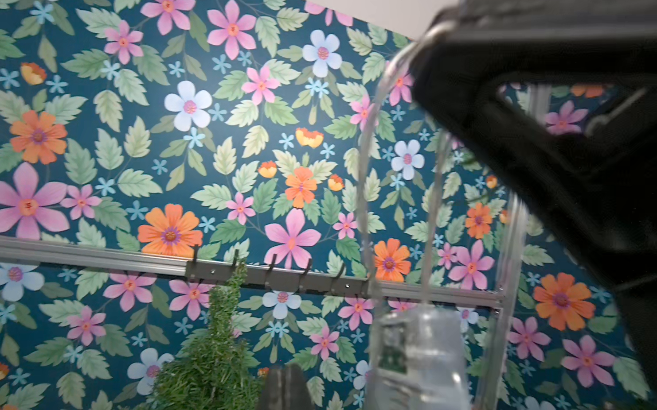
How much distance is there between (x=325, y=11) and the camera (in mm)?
644

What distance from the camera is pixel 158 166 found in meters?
0.55

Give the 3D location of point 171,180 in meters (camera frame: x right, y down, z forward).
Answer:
(-0.314, -0.046, 0.557)

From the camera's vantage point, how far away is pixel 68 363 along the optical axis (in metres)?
0.51

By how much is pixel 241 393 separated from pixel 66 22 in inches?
25.22

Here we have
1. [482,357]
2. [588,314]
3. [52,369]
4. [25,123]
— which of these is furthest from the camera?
[482,357]

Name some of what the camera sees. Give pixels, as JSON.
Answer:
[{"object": "string light", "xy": [361, 160]}]

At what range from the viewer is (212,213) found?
591 millimetres

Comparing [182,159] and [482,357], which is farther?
[482,357]

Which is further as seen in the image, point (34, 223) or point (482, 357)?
point (482, 357)

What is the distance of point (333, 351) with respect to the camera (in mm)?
716

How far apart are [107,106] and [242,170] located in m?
0.27

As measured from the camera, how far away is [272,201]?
2.083 feet

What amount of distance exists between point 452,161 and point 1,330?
1008 millimetres

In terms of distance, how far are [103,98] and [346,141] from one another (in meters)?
0.49

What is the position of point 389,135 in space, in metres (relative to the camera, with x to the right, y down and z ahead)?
(0.135, -0.151, 0.718)

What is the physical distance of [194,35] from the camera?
0.55 m

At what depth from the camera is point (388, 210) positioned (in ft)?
2.40
